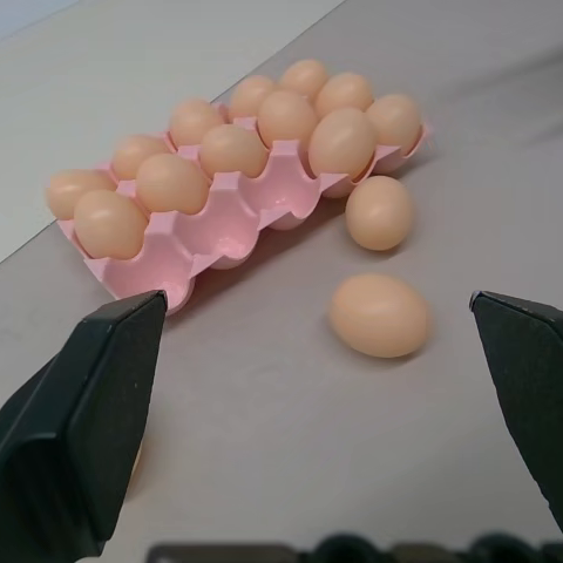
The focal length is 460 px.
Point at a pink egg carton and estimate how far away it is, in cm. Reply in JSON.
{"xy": [185, 245], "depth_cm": 25.8}
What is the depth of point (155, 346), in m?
0.094
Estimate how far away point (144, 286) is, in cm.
25.5
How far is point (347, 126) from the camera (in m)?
0.271
